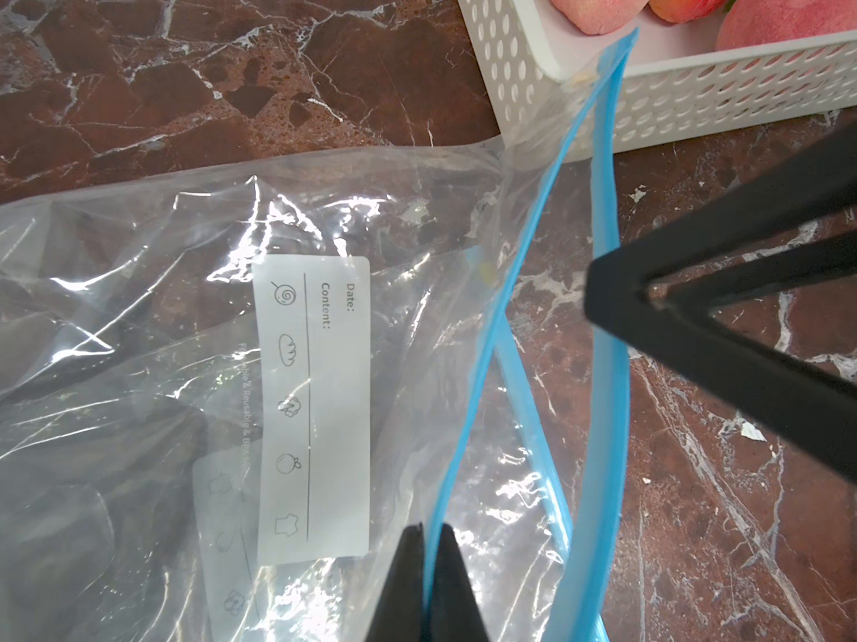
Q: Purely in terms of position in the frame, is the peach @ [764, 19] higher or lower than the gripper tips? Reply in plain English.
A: The peach @ [764, 19] is higher in the frame.
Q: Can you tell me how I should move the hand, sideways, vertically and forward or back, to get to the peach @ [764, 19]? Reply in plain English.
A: 214 millimetres to the right, 145 millimetres up and 235 millimetres forward from the fingertips.
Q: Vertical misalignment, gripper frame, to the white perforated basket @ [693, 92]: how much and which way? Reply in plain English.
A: A correction of 104 millimetres up.
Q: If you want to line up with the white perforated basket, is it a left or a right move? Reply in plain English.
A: Right.
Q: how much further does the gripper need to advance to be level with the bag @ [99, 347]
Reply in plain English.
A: Estimated 119 millimetres.
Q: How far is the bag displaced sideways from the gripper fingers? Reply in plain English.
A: Maybe 181 millimetres to the left.
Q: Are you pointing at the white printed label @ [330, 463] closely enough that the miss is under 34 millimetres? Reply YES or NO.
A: NO
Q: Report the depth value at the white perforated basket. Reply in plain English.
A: Maybe 214 millimetres.
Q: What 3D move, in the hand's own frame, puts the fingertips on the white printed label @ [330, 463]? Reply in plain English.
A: The fingertips will meet the white printed label @ [330, 463] after a gripper-frame move of 51 millimetres to the left, 61 millimetres down and 85 millimetres forward.
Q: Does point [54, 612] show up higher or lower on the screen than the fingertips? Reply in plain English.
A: Point [54, 612] is lower in the shot.
